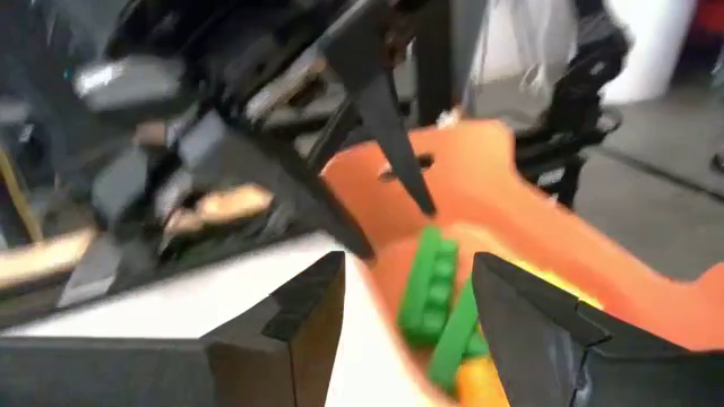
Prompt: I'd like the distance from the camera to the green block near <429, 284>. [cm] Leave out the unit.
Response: 31.3

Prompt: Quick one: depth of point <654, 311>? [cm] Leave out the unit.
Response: 24.0

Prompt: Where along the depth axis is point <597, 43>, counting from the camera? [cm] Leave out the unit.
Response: 47.5

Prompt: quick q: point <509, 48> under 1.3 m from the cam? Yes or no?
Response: No

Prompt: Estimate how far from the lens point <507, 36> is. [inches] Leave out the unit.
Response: 113.5

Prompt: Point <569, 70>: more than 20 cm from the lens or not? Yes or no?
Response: Yes

